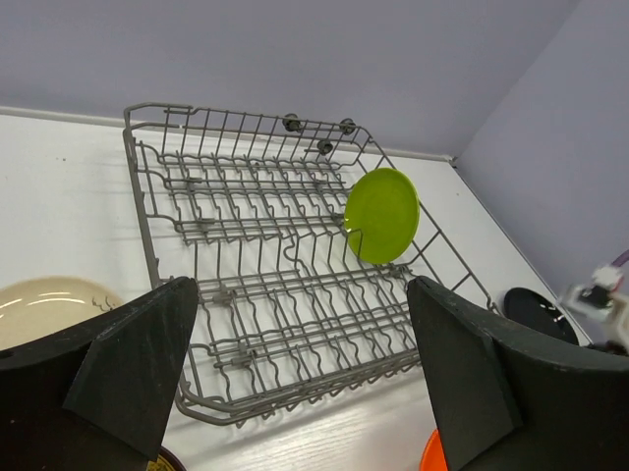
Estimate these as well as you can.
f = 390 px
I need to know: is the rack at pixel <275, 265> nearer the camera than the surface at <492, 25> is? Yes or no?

yes

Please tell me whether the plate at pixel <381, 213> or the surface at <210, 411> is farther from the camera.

the plate at pixel <381, 213>

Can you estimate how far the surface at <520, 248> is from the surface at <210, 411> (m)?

0.779 meters

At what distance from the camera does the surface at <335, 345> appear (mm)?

494 millimeters

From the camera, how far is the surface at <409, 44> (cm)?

71.2 centimeters

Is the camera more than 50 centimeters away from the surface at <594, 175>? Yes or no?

yes

